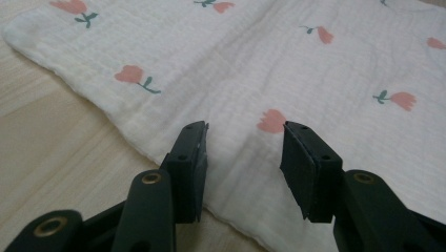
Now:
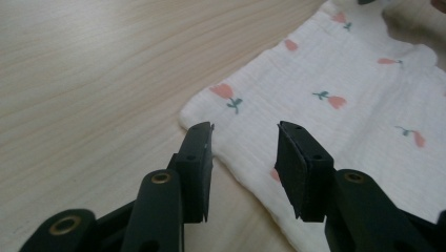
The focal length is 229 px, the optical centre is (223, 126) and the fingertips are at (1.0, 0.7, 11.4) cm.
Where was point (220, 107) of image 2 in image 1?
[65, 21]
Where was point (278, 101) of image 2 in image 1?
[147, 12]
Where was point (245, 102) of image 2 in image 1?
[102, 15]
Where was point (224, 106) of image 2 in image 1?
[71, 21]
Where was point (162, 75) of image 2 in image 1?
out of view
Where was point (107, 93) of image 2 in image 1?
out of view
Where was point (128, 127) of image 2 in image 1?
out of view
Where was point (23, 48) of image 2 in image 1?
out of view
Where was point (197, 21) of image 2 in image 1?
out of view
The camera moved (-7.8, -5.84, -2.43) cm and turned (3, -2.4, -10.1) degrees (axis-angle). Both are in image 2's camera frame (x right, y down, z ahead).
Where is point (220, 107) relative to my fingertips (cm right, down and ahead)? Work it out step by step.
In image 1: (65, 21)
Lens distortion: small
Corrected for the turn = (65, 21) rotated by (-3, 2.4, 10.1) degrees = (101, 14)
Shift in x = 101 - 220 = -119 px
Pixels from centre = 101 - 223 = -122 px
Depth = (focal length * move right - pixels from centre * move ahead) / shift = (229 * (-7.8) - (-122) * (-2.43)) / (-119) = (-1786.2 - 296.46) / (-119) = -2082.66 / (-119) = 17.5 cm
Right of the camera = (x - centre x) * depth / focal length = (220 - 223) * 17.5 / 229 = -0.2 cm
Down from the camera = (y - centre y) * depth / focal length = (107 - 126) * 17.5 / 229 = -1.5 cm
Offset = (right, down, depth) - fingertips = (-0.2, -1.5, 17.5) - (1.0, 0.7, 11.4) = (-1.2, -2.2, 6.1) cm
If I closed now, would that point be between the fingertips? no
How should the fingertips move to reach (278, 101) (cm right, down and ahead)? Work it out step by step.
In image 1: (147, 12)
Lens distortion: small
Corrected for the turn = (147, 12) rotated by (-3, 2.4, 10.1) degrees = (178, 17)
Shift in x = 178 - 278 = -100 px
Pixels from centre = 178 - 223 = -45 px
Depth = (focal length * move right - pixels from centre * move ahead) / shift = (229 * (-7.8) - (-45) * (-2.43)) / (-100) = (-1786.2 - 109.35) / (-100) = -1895.55 / (-100) = 19.0 cm
Right of the camera = (x - centre x) * depth / focal length = (278 - 223) * 19.0 / 229 = 4.6 cm
Down from the camera = (y - centre y) * depth / focal length = (101 - 126) * 19.0 / 229 = -2.1 cm
Offset = (right, down, depth) - fingertips = (4.6, -2.1, 19.0) - (1.0, 0.7, 11.4) = (3.6, -2.8, 7.6) cm
If I closed now, would that point be between the fingertips? no
